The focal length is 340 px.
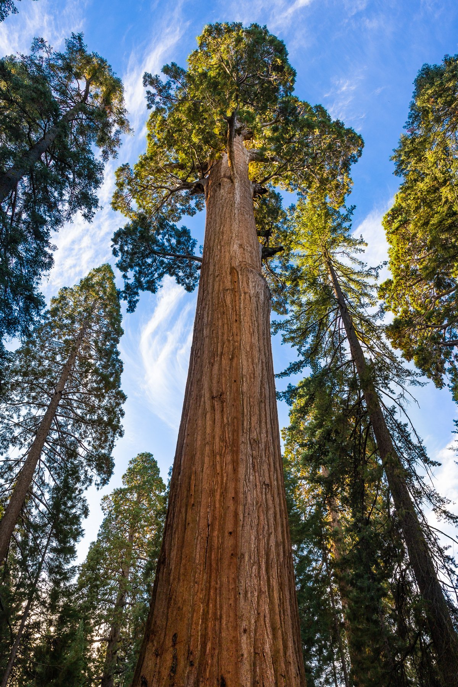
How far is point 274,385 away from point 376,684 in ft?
18.7

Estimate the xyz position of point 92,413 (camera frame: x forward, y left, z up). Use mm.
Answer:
(11750, 4700, -2399)

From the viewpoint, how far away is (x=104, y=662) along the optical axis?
42.1 ft

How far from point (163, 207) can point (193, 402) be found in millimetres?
8603

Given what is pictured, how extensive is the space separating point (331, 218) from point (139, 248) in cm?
563

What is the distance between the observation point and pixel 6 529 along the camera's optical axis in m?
7.93

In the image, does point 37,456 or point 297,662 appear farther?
point 37,456

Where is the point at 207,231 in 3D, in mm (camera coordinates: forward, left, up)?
(3775, 239, 1236)

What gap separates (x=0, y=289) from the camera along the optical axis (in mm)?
6320

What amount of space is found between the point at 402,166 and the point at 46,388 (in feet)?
43.4

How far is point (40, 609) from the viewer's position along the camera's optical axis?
10406 millimetres

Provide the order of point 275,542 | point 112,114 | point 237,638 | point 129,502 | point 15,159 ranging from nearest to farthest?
point 237,638 → point 275,542 → point 15,159 → point 112,114 → point 129,502

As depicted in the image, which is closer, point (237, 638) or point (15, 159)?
point (237, 638)

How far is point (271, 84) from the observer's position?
724 centimetres

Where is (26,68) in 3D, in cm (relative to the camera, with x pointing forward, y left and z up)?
(894, 529, 720)

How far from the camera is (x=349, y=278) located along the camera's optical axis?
1055 cm

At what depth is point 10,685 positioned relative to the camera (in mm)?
9438

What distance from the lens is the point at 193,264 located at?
27.7ft

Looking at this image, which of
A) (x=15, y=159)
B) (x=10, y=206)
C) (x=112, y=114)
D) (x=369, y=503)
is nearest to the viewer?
(x=15, y=159)

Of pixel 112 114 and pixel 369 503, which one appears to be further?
pixel 112 114

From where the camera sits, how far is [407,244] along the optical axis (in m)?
10.1

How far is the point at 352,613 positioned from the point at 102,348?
421 inches

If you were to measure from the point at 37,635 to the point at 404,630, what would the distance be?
1088cm
